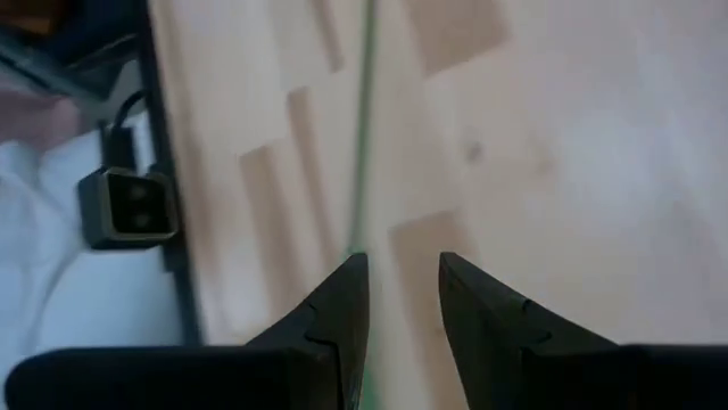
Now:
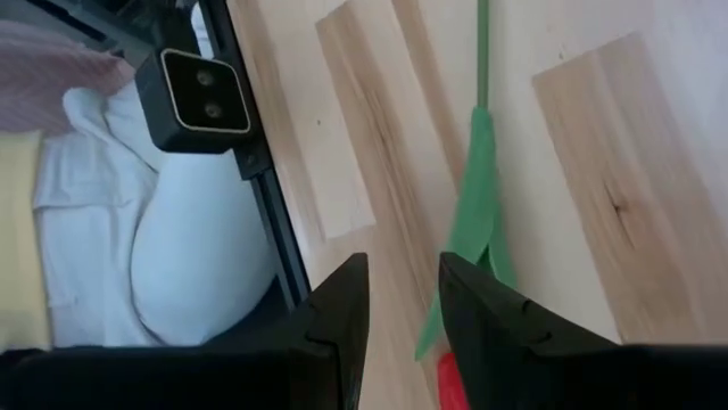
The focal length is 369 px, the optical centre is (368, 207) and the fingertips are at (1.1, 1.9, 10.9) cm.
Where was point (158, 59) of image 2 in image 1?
[102, 177]
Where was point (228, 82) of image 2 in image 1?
[157, 194]
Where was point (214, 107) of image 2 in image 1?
[144, 217]
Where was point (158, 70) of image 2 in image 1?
[100, 185]
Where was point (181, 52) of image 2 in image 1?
[121, 173]
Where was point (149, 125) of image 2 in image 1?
[84, 230]
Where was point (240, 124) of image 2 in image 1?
[166, 229]
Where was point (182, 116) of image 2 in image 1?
[115, 224]
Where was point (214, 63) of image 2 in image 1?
[147, 180]
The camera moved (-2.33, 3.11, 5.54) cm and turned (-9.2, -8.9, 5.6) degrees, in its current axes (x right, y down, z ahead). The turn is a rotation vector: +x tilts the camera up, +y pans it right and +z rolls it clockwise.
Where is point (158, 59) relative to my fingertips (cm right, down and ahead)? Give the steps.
Same point in image 1: (102, 177)
Lens distortion: small
Corrected for the turn = (102, 177) rotated by (9.2, 8.9, -5.6) degrees = (173, 144)
Shift in y = 144 - 59 = 85 px
Pixels from centre = 144 - 207 = -63 px
Depth = (focal length * move down - pixels from centre * move ahead) / shift = (369 * 3.11 - (-63) * 5.54) / 85 = (1147.59 - (-349.02)) / 85 = 1496.61 / 85 = 17.6 cm
Right of the camera: about -10.2 cm
Down from the camera: about -7.1 cm
From the fingertips = (right, down, depth) - fingertips = (-10.2, -7.1, 17.6) - (1.1, 1.9, 10.9) = (-11.3, -9.0, 6.7) cm
Is that point where the fingertips would close? no
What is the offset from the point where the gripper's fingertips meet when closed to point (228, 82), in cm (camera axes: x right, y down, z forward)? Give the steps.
Same point in image 1: (157, 194)
Lens distortion: small
Corrected for the turn = (157, 194) rotated by (9.2, 8.9, -5.6) degrees = (222, 154)
Shift in y = 154 - 82 = 72 px
Pixels from centre = 154 - 207 = -53 px
Depth = (focal length * move down - pixels from centre * move ahead) / shift = (369 * 3.11 - (-53) * 5.54) / 72 = (1147.59 - (-293.62)) / 72 = 1441.21 / 72 = 20.0 cm
Right of the camera = (x - centre x) * depth / focal length = (228 - 368) * 20.0 / 369 = -7.6 cm
Down from the camera = (y - centre y) * depth / focal length = (82 - 207) * 20.0 / 369 = -6.8 cm
From the fingertips = (right, down, depth) - fingertips = (-7.6, -6.8, 20.0) - (1.1, 1.9, 10.9) = (-8.7, -8.7, 9.1) cm
Is that point where the fingertips would close? no
